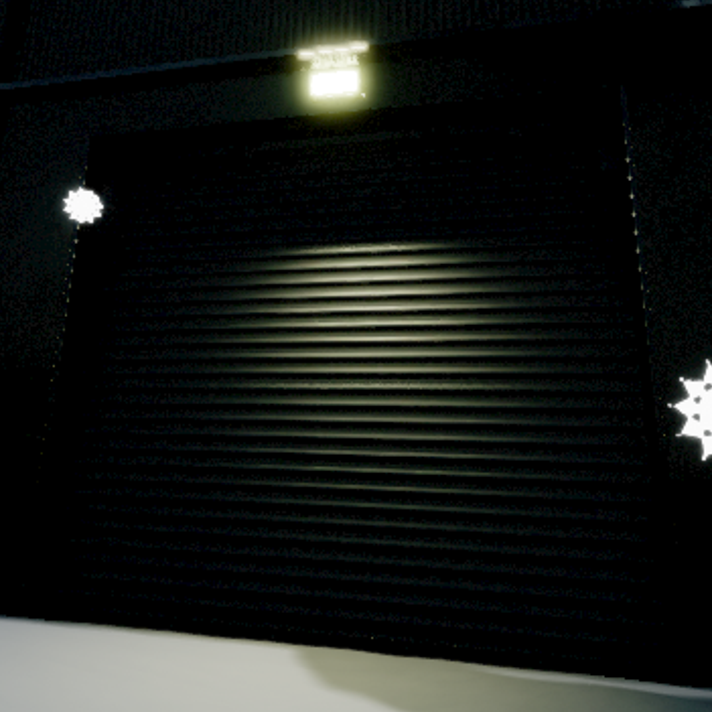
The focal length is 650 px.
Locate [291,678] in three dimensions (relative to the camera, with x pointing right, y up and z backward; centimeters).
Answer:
(-42, -191, -416)

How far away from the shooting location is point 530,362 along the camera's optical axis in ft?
17.8

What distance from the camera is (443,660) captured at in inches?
186

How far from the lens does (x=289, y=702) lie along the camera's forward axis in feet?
12.3

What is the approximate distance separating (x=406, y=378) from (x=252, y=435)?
143 cm

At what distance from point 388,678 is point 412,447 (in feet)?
5.76

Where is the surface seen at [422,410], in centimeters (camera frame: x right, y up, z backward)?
(53, -42, -552)

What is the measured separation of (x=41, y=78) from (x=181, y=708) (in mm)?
6040

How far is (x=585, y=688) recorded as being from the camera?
14.1ft

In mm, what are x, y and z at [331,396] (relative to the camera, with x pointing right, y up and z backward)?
(-234, -314, -5659)

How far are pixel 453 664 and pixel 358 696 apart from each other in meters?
0.98

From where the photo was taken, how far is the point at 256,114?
5.85 meters

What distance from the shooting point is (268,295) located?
5.90 metres

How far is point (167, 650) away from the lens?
181 inches

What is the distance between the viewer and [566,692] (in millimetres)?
4180

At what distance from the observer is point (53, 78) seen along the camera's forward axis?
6.01 meters

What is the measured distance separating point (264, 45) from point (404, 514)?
14.7 feet

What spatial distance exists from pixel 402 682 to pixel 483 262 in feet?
10.6
